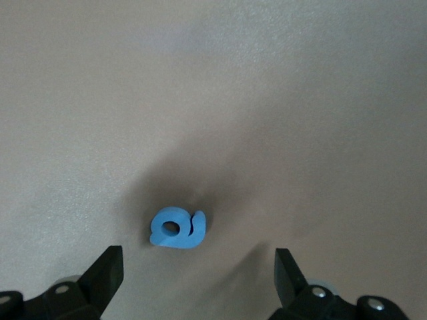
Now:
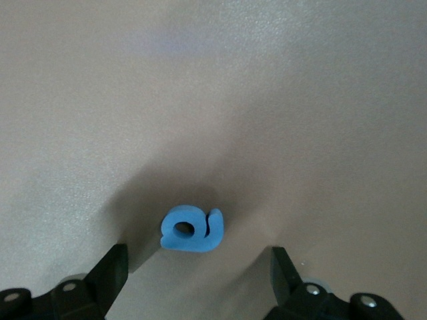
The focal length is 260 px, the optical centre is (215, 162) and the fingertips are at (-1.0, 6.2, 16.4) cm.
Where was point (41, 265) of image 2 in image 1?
[44, 257]
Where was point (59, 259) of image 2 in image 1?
[60, 252]
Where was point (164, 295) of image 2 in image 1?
[152, 287]
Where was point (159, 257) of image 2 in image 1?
[149, 252]
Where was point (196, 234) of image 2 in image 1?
[181, 232]
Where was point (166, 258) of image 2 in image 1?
[154, 253]
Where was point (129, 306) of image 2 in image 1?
[121, 296]
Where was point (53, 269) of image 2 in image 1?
[54, 260]
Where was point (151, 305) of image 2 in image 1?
[141, 296]
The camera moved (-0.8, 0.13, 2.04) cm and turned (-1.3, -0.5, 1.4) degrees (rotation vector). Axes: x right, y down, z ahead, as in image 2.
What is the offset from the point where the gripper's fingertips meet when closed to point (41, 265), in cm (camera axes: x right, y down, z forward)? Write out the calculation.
Match in image 1: (44, 257)
Lens distortion: small
Without the rotation = (44, 257) rotated by (1.3, 0.5, -1.4) degrees = (51, 254)
Parallax in y = 254 − 265 = -11 px
Pixels from centre = 254 − 162 = 92 px
Depth = (focal length × move down − pixels from centre × move ahead) / parallax = (260 × 0.13 − 92 × 2.04) / (-11) = (33.8 − 187.68) / (-11) = -153.88 / (-11) = 14.0 cm
Right of the camera = (x − centre x) × depth / focal length = (41 − 215) × 14.0 / 260 = -9.4 cm
Down from the camera = (y − centre y) × depth / focal length = (265 − 162) × 14.0 / 260 = 5.5 cm
From the fingertips = (right, down, depth) − fingertips = (-9.4, 5.5, 14.0) − (-1.0, 6.2, 16.4) = (-8.4, -0.7, -2.4) cm
Between the fingers? no
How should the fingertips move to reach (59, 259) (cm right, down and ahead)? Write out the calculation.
Match in image 1: (60, 252)
Lens distortion: small
Without the rotation = (60, 252) rotated by (1.3, 0.5, -1.4) degrees = (66, 249)
Parallax in y = 249 − 259 = -10 px
Pixels from centre = 249 − 162 = 87 px
Depth = (focal length × move down − pixels from centre × move ahead) / parallax = (260 × 0.13 − 87 × 2.04) / (-10) = (33.8 − 177.48) / (-10) = -143.68 / (-10) = 14.4 cm
Right of the camera = (x − centre x) × depth / focal length = (59 − 215) × 14.4 / 260 = -8.6 cm
Down from the camera = (y − centre y) × depth / focal length = (259 − 162) × 14.4 / 260 = 5.4 cm
From the fingertips = (right, down, depth) − fingertips = (-8.6, 5.4, 14.4) − (-1.0, 6.2, 16.4) = (-7.6, -0.8, -2.0) cm
Between the fingers? no
